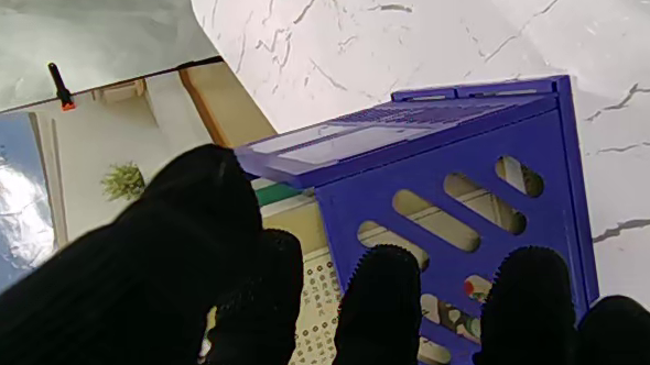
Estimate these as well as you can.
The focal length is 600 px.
### Looking at this photo, what's the depth of the spot at pixel column 481, row 43, in centimeters? Roughly is fine.
31

### How distant is the holder at column 470, row 180 from the spot at pixel column 435, row 123, in centimeters? Roughly is fine.
3

### How far into the scene is the holder at column 470, row 180, counting from the camera, in centimeters? Roughly is fine.
25

### Depth reading at the spot at pixel column 66, row 58, in centimeters? Roughly is fine.
246

